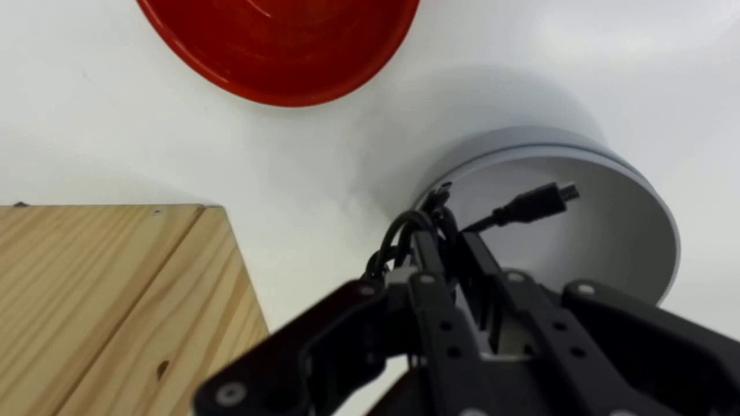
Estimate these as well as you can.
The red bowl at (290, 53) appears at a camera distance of 281 millimetres.
